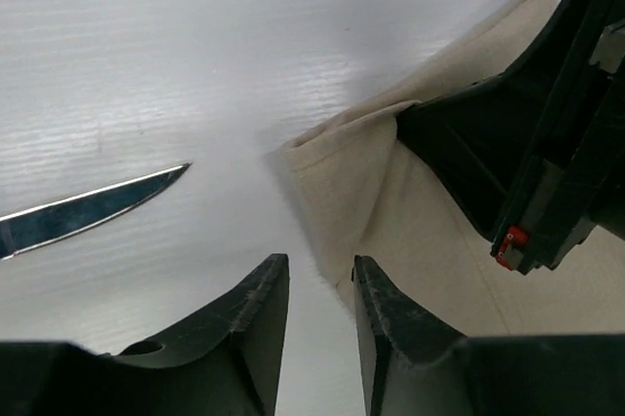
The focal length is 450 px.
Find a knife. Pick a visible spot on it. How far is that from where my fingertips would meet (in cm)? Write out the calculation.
Where the fingertips would meet: at (320, 263), depth ≈ 14.9 cm
Knife: at (11, 235), depth ≈ 19.3 cm
Forward = object depth - fingertip depth = 19.3 - 14.9 = 4.4 cm
Right of the fingertips ≈ -13.7 cm
Down from the fingertips ≈ -0.7 cm
Distance = √(forward² + right² + down²) = √(4.4² + (-13.7)² + (-0.7)²) = 14.4 cm
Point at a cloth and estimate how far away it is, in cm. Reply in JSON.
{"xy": [371, 199], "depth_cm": 21.9}
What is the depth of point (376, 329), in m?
0.085
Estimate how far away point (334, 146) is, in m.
0.206
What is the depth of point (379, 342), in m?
0.078
